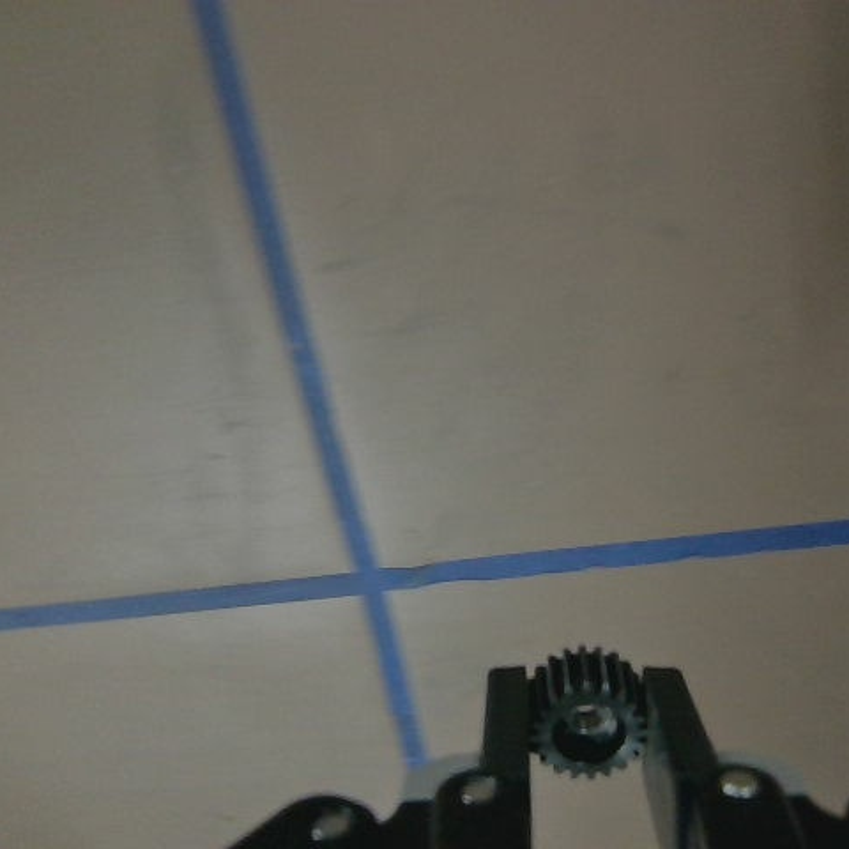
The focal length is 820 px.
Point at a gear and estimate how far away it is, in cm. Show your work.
Location: (588, 697)
Edge pixels: (534, 713), (645, 710)
Apparent size = sqrt((645 - 534)**2 + (713 - 710)**2) = 111 px
Real size ~ 1.9 cm
Depth = focal length * real size / apparent size = 820 * 1.9 / 111 = 14.0 cm
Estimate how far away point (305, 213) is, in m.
0.271
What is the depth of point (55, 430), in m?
0.307
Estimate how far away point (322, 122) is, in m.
0.261
